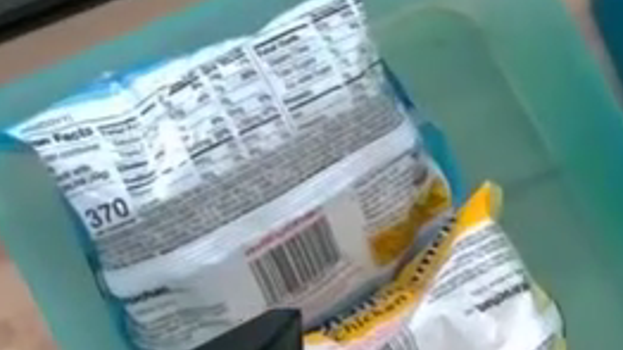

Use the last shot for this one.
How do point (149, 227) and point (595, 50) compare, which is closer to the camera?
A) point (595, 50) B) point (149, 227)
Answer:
B)
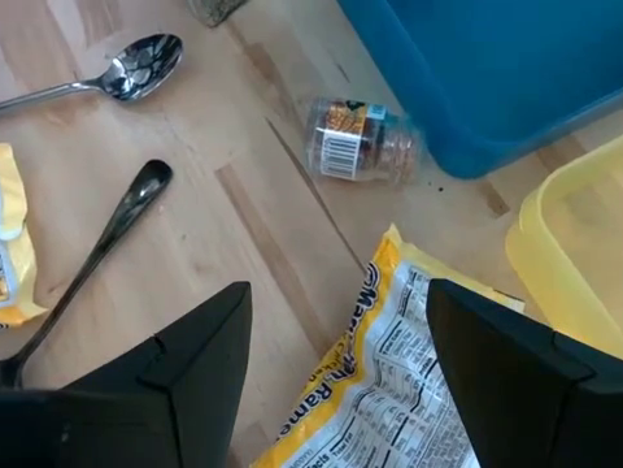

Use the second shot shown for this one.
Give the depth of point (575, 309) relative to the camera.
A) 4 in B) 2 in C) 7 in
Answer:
C)
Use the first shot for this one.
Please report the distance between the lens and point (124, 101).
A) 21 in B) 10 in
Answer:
B)
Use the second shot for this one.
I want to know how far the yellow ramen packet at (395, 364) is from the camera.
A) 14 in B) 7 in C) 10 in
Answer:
B)
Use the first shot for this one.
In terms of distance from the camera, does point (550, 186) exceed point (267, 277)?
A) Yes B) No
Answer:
A)
